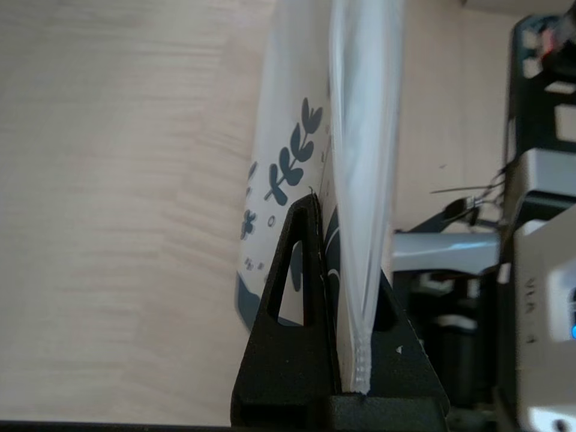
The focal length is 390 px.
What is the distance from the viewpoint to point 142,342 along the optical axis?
0.191 meters

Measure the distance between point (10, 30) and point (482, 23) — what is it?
60.40 inches

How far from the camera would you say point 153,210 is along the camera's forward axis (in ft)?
0.723

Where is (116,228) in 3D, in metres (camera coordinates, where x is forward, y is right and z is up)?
(0.215, -0.096, -0.007)

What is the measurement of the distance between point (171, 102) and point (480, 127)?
46.90 inches

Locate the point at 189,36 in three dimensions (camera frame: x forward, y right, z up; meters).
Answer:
(0.274, -0.069, 0.126)

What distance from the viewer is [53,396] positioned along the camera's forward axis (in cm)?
18.0

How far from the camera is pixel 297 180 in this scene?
154mm

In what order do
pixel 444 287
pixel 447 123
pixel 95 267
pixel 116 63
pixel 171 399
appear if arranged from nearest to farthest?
pixel 171 399, pixel 95 267, pixel 116 63, pixel 444 287, pixel 447 123

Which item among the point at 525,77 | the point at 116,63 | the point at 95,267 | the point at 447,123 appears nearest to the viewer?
the point at 95,267

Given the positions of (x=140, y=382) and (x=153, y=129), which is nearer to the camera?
(x=140, y=382)

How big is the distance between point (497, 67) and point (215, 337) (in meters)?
1.462

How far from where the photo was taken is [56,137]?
238 mm

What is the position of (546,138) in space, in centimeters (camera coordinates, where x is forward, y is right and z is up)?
(43.7, 28.9, 8.6)

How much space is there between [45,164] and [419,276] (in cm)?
75.2

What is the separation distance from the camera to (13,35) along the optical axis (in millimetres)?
271

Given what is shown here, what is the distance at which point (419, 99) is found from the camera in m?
1.240

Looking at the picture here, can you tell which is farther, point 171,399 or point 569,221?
point 569,221

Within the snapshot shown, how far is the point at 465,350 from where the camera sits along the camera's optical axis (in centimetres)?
72.2

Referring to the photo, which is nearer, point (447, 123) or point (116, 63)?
point (116, 63)

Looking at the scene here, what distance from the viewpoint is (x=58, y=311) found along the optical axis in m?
0.196

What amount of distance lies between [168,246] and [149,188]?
39 mm

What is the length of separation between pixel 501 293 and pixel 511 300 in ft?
0.054
